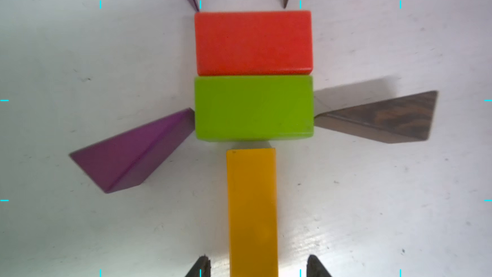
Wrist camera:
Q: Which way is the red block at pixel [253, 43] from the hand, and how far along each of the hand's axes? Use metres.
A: left 0.003 m, up 0.093 m and forward 0.049 m
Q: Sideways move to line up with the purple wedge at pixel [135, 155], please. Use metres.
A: left 0.062 m
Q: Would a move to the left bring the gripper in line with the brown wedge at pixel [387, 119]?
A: no
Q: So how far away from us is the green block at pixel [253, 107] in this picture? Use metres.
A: 0.096 m
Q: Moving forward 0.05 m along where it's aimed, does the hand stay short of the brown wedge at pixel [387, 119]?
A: no
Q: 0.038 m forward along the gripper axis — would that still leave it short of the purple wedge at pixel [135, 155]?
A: no
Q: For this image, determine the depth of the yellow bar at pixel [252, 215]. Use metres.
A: 0.106 m
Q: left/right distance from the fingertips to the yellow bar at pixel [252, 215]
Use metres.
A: left 0.003 m
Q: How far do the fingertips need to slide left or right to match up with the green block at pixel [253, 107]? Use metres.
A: left 0.003 m
